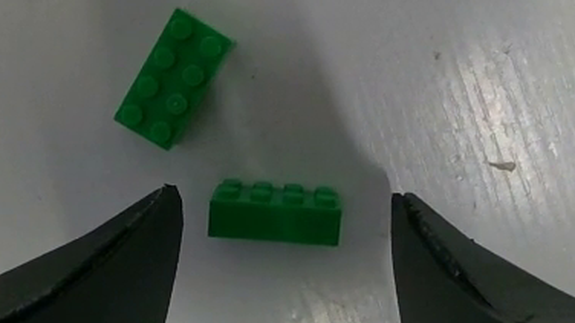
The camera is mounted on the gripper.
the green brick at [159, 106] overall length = 0.03m.
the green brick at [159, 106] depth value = 0.15m.
